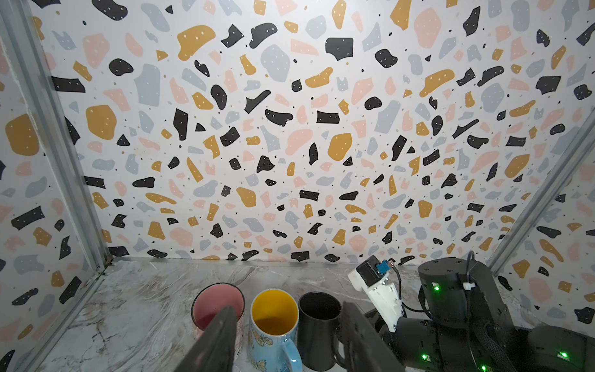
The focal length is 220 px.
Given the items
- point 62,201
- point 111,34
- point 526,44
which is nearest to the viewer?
point 111,34

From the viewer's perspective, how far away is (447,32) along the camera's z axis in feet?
1.507

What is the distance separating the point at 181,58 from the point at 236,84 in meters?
0.103

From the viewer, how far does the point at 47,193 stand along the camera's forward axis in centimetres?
41.0

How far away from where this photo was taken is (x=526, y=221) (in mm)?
684

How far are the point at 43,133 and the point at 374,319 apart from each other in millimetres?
656

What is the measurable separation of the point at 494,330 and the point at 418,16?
0.491 m

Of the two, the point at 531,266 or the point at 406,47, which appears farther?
the point at 531,266

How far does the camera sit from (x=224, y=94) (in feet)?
1.441

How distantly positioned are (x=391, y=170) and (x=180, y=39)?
1.739ft

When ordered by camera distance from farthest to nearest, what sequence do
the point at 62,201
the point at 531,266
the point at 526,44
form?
the point at 531,266
the point at 526,44
the point at 62,201

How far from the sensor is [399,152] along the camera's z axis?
556 mm

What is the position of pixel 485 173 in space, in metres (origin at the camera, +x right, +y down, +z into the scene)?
(0.510, -0.031, 0.614)

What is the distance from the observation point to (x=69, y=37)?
14.28 inches

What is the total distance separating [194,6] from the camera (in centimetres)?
37.6

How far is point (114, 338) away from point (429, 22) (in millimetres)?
832

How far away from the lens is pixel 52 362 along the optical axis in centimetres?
34.4

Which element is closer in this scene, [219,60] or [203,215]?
[219,60]

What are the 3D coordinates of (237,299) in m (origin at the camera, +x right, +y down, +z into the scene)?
(-0.110, 0.194, 0.387)

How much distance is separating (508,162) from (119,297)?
101.2 cm

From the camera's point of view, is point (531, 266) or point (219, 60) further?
point (531, 266)

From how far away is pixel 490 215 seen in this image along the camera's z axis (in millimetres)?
683

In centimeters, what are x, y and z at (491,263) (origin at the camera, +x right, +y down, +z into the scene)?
(66.1, 24.6, 76.1)
